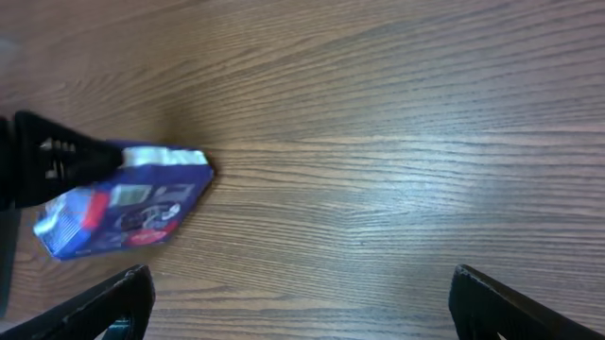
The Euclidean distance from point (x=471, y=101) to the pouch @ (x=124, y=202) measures 34 centimeters.
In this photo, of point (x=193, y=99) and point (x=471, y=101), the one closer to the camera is point (x=471, y=101).
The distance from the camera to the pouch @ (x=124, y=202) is 29 centimeters.
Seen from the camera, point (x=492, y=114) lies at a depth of 27 centimeters.
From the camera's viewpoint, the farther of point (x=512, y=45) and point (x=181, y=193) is point (x=181, y=193).
